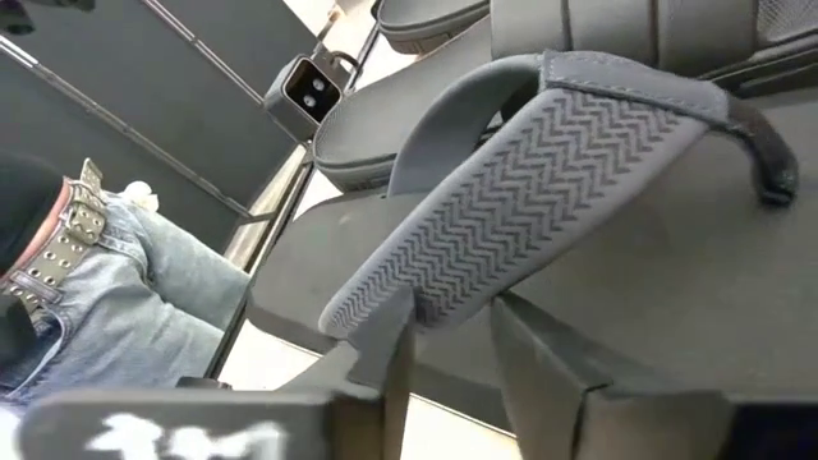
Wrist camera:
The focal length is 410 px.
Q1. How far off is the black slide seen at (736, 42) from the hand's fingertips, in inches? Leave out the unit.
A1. 4

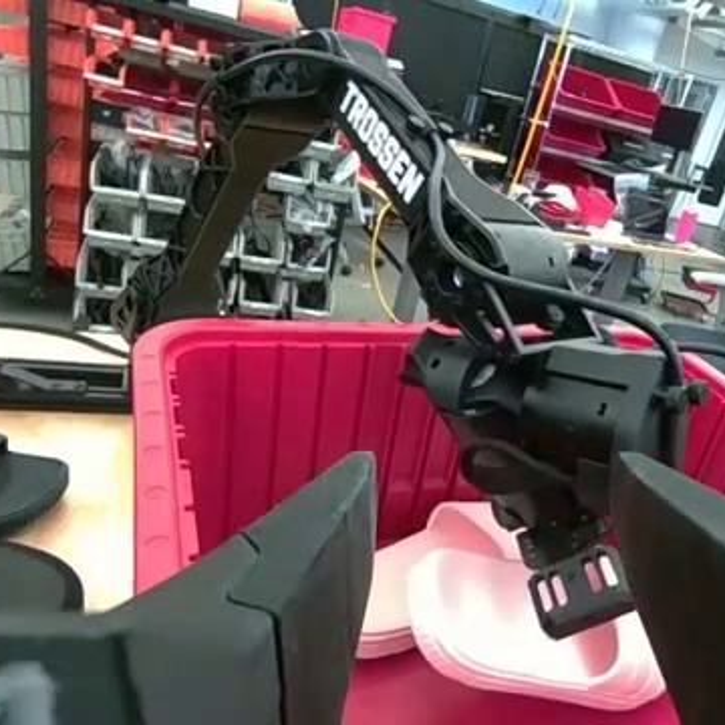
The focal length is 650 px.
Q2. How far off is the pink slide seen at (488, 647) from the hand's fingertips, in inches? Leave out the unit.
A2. 13

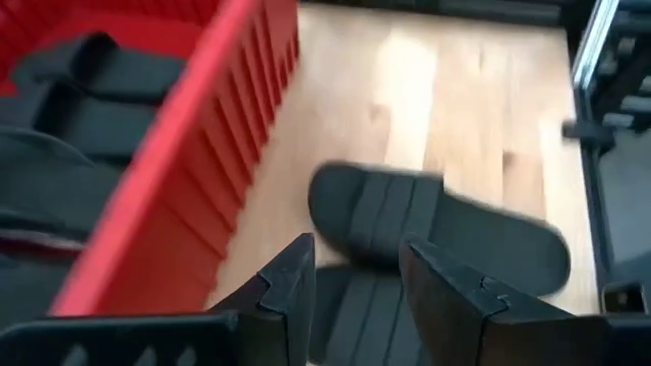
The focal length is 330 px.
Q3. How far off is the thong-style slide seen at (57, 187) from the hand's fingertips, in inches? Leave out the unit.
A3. 14

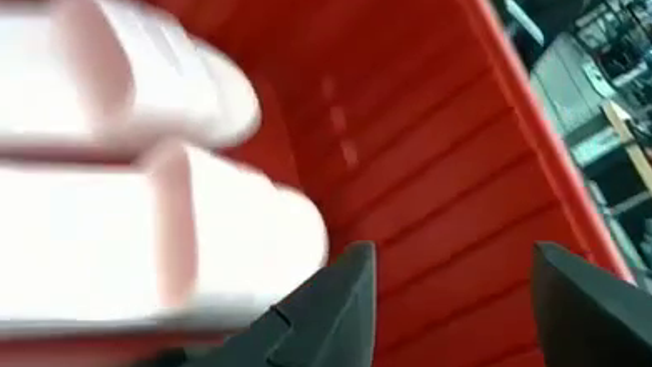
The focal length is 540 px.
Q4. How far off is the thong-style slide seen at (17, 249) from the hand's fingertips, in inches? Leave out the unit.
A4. 9

